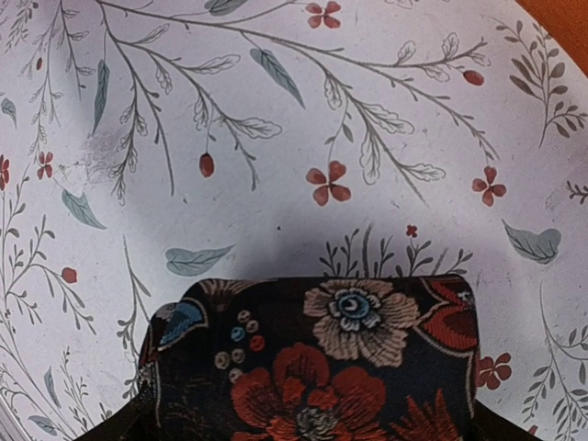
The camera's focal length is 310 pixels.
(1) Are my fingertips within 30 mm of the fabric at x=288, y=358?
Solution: No
